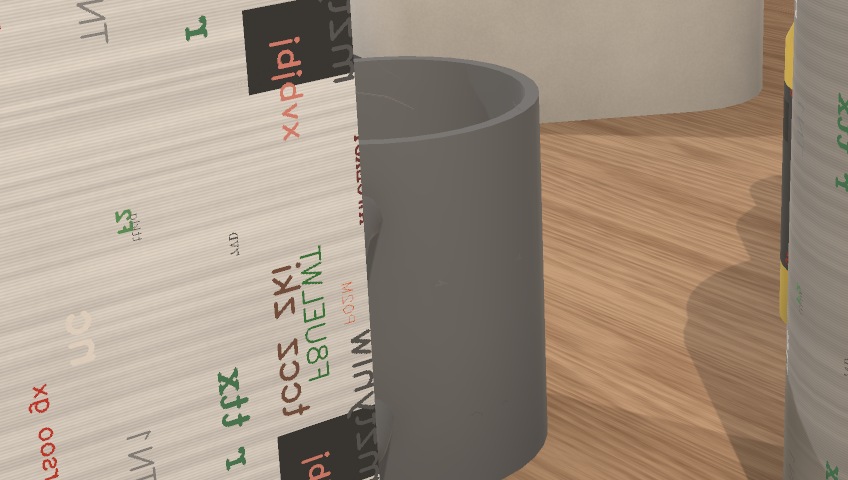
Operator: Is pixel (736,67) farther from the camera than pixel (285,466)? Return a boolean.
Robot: True
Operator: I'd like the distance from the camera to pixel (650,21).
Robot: Its depth is about 0.638 m.
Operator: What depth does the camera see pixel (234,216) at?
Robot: Approximately 0.240 m.
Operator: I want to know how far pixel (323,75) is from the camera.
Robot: Its depth is about 0.243 m.
